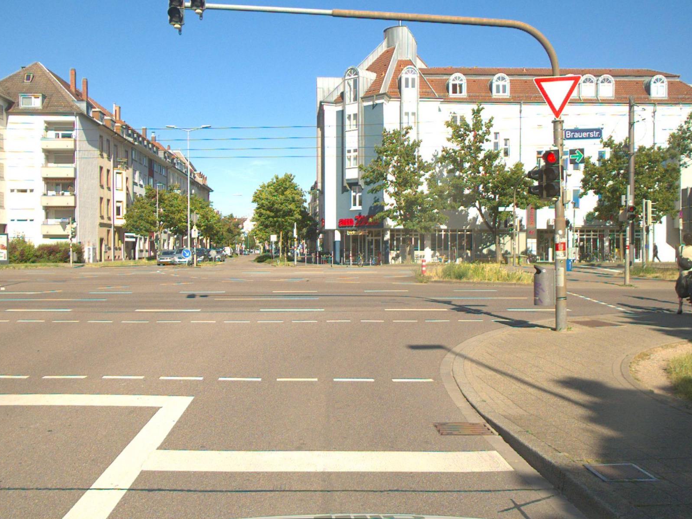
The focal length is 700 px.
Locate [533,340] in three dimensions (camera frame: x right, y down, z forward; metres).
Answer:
(3.07, 1.26, 11.50)

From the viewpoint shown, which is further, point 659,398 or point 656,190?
point 656,190

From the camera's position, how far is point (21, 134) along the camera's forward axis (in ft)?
220

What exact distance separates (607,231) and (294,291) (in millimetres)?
47952

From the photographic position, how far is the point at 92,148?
7180 cm

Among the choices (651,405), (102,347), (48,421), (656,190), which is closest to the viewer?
(48,421)

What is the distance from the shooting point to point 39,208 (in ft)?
221

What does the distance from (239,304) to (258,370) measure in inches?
370

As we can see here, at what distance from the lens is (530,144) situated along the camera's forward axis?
62.9 metres

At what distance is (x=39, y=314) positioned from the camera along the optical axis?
15.5m

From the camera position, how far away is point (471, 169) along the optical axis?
57.2 m

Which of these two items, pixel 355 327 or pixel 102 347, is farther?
pixel 355 327

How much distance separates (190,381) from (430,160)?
54.8 metres

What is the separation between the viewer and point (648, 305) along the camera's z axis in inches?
709

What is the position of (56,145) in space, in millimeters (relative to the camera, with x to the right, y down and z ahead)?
(-27853, -10455, 66633)

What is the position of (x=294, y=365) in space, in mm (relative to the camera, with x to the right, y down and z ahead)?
(-693, 1357, 9360)

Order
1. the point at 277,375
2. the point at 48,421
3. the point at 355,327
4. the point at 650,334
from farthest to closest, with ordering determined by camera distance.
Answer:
the point at 355,327 > the point at 650,334 > the point at 277,375 > the point at 48,421

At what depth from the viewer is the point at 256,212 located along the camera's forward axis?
77.2 meters

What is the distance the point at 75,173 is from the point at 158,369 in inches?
2500

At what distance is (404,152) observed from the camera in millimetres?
50760

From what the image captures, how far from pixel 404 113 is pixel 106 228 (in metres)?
36.7

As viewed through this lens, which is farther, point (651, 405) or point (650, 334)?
point (650, 334)

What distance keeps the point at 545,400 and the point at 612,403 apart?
645 mm
